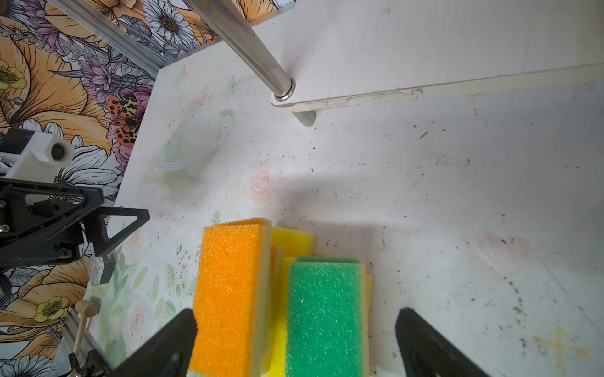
Along the tool's pointing axis, how far past the tip is the orange sponge at column 231, row 292?
~62mm
How far apart are the fingertips and the metal post at column 229, row 19?
~217mm
does the tool need to go right to center on the orange sponge at column 231, row 292
no
